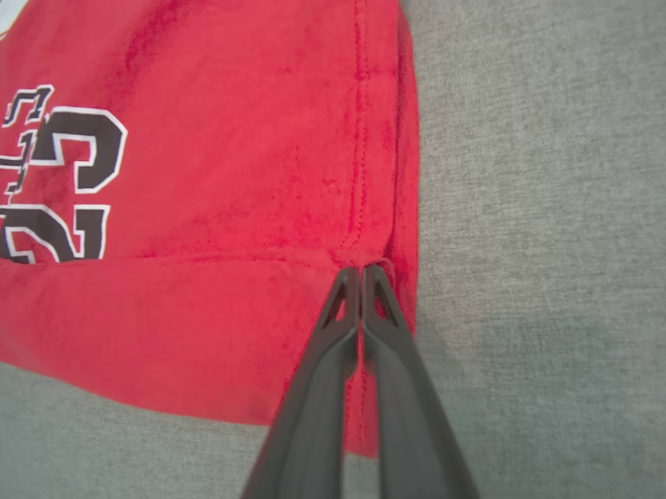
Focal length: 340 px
Roughly how far is the spot at (x=212, y=66) from the spot at (x=521, y=136) in the actual scene?
Options: 13.5 centimeters | 129.2 centimeters | 60.8 centimeters | 28.6 centimeters
13.5 centimeters
How far into the scene is the spot at (x=521, y=136), counting from the camera?
Options: 11.3 centimeters | 18.8 centimeters
11.3 centimeters
Which one is more in the foreground, the spot at (x=275, y=161) or the spot at (x=189, y=80)?
Options: the spot at (x=275, y=161) | the spot at (x=189, y=80)
the spot at (x=275, y=161)
I wonder if the spot at (x=519, y=99) is further away from the camera than the spot at (x=21, y=236).
Options: Yes | No
No
Compute the depth of the spot at (x=467, y=124) in camera coordinates.
Options: 24.6 centimeters | 50.3 centimeters | 103.0 centimeters | 12.0 centimeters
12.0 centimeters
Tell me the distance between the camera and the spot at (x=212, y=66).
Options: 23.9 centimeters | 15.7 centimeters | 10.3 centimeters
15.7 centimeters
